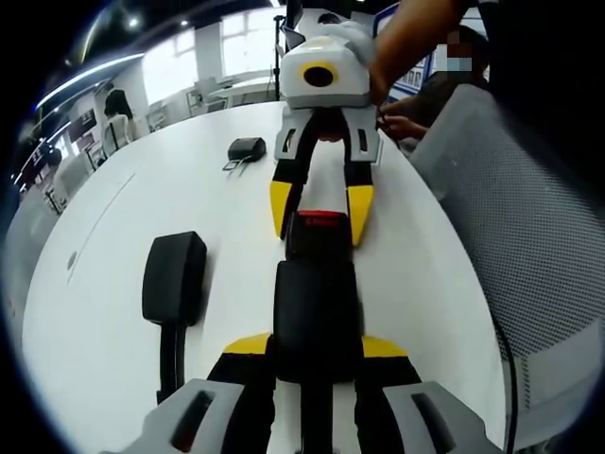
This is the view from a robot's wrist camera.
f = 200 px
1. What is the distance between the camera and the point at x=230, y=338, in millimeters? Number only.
120
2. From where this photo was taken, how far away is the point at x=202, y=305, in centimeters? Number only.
13.4
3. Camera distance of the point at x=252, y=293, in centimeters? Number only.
14.2
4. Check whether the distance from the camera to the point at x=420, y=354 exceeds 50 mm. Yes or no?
Yes
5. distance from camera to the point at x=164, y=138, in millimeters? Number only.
436
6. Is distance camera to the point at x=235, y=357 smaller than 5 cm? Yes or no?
No
